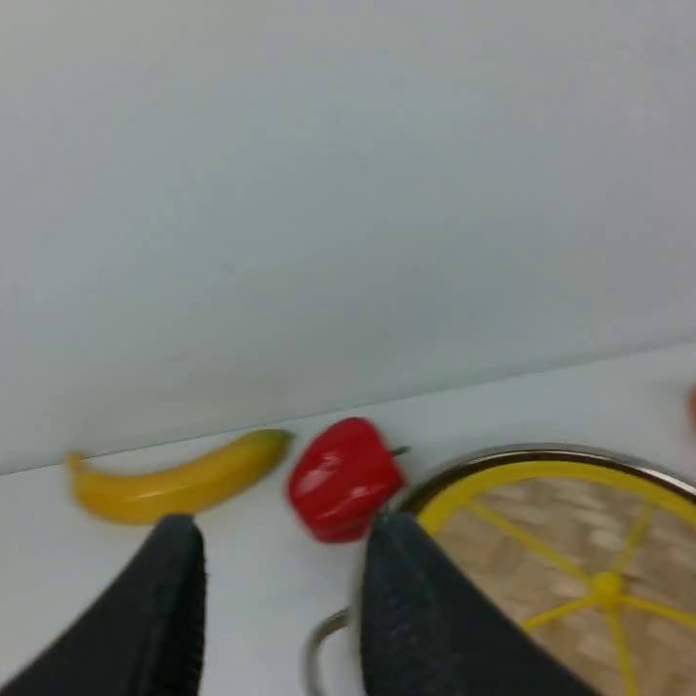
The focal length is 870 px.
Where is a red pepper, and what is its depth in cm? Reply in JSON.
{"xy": [345, 481], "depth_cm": 61.5}
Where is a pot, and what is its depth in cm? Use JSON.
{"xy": [693, 537], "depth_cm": 51.9}
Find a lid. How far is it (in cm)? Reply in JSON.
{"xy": [637, 588], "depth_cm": 48.6}
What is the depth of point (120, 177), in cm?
55.0
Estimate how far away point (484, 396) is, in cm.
74.8
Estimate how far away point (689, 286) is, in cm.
72.2
